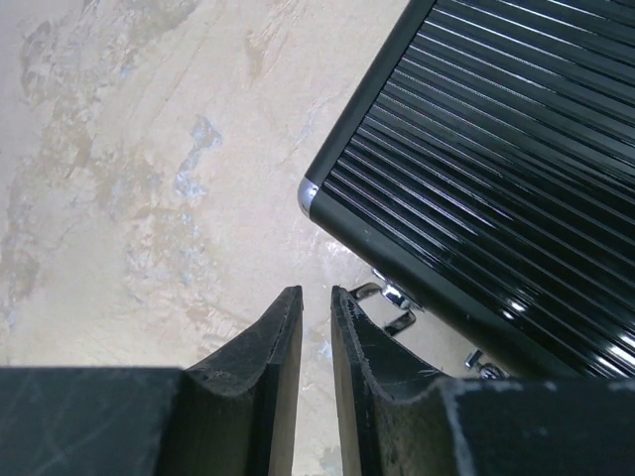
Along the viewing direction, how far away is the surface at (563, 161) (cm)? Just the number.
13.3
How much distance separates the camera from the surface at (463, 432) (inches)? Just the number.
1.3
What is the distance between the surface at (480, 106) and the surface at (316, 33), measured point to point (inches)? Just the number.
5.9
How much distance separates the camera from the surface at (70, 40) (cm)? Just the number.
39.3
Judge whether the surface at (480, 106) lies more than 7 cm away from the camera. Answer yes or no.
Yes.
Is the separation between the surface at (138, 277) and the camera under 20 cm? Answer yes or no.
No.
